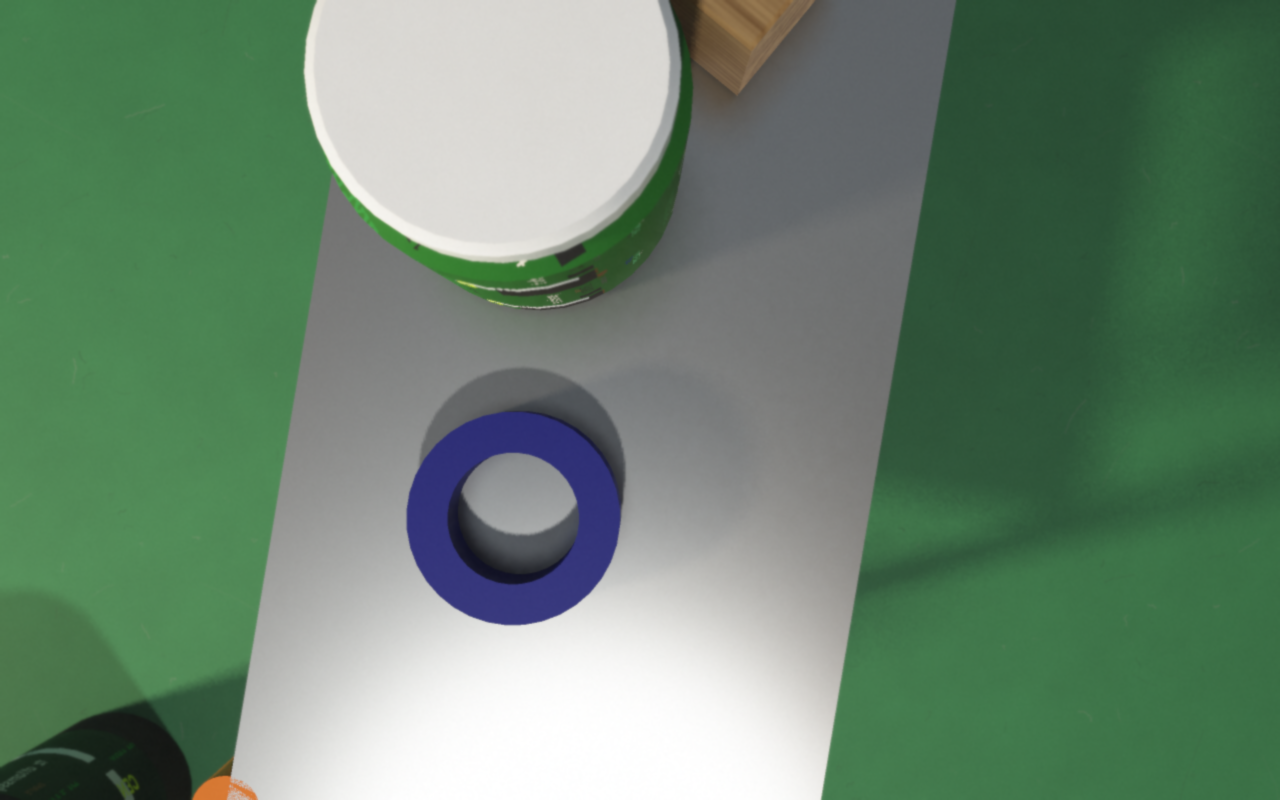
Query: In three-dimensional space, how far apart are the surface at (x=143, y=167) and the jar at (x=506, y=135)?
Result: about 23.8 in
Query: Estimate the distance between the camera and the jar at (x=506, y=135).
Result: about 9.2 in
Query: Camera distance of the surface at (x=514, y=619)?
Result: about 12.9 in
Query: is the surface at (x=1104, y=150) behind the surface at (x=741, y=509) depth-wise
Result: yes
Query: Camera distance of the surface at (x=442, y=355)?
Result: about 13.6 in
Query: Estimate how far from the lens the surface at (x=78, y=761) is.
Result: about 26.8 in
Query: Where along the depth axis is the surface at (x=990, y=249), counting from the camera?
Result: about 30.3 in
